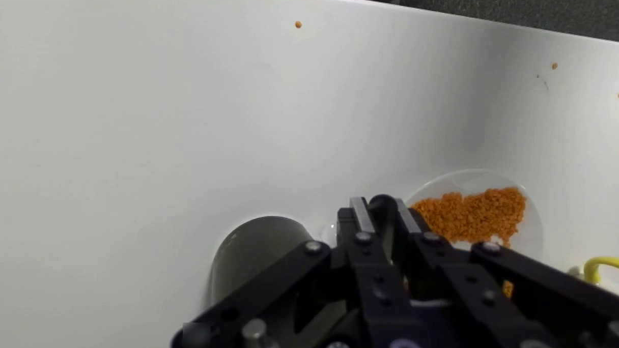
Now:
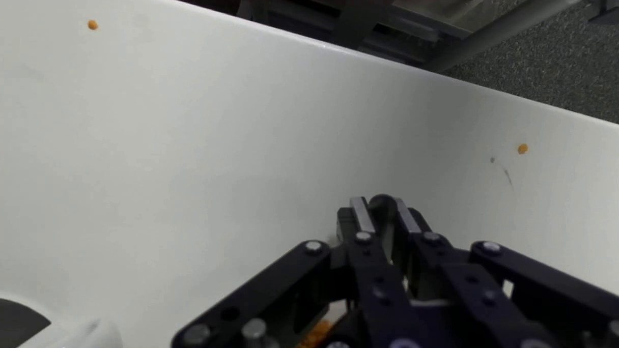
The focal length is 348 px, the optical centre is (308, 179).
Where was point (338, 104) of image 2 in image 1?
[450, 55]
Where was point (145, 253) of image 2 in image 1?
[348, 172]
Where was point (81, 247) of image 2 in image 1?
[312, 176]
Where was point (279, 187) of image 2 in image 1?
[420, 116]
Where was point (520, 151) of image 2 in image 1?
[553, 67]
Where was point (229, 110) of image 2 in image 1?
[387, 70]
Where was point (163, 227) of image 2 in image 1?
[356, 155]
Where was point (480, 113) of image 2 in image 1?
[530, 46]
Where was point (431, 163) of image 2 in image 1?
[504, 84]
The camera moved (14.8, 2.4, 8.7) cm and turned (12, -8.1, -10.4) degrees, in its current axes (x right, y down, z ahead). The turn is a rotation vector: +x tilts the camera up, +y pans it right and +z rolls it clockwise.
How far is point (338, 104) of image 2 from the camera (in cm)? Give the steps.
Same point in image 1: (450, 55)
Lens distortion: small
Corrected for the turn = (450, 55) rotated by (-12, 8.1, 10.4) degrees = (518, 159)
Shift in x = 518 − 338 = 180 px
Pixels from centre = 518 − 308 = 210 px
Depth = (focal length × move right − pixels from centre × move ahead) ÷ shift = (348 × 14.8 − 210 × 8.7) ÷ 180 = (5150.4 − 1827) ÷ 180 = 3323.4 ÷ 180 = 18.5 cm
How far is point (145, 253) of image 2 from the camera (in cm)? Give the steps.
Same point in image 1: (348, 172)
Lens distortion: small
Corrected for the turn = (348, 172) rotated by (-12, 8.1, 10.4) degrees = (394, 259)
Shift in x = 394 − 145 = 249 px
Pixels from centre = 394 − 308 = 86 px
Depth = (focal length × move right − pixels from centre × move ahead) ÷ shift = (348 × 14.8 − 86 × 8.7) ÷ 249 = (5150.4 − 748.2) ÷ 249 = 4402.2 ÷ 249 = 17.7 cm
